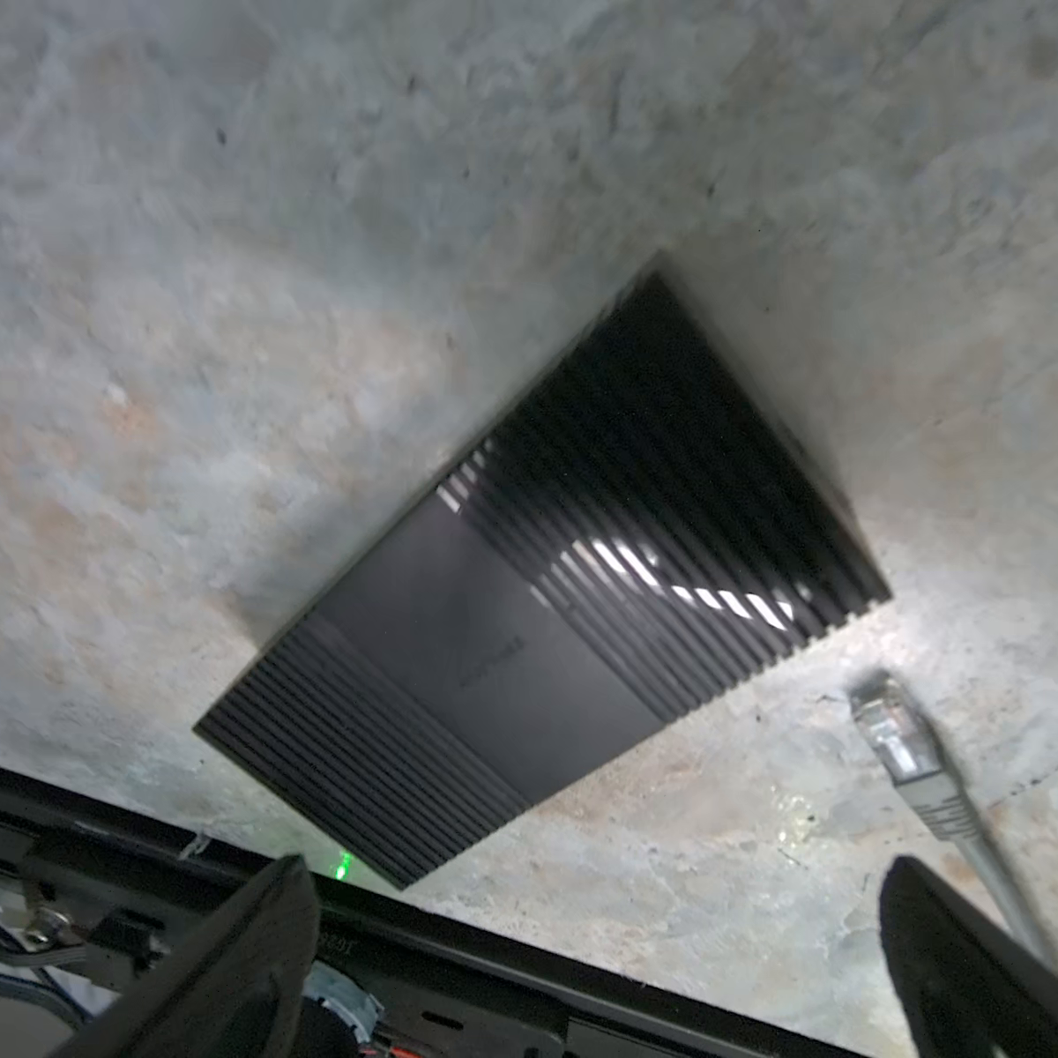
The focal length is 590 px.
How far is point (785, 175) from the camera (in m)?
0.101
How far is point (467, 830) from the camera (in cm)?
14.6
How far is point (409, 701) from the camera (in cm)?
13.1
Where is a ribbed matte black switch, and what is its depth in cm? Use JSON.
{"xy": [540, 567], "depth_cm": 11.2}
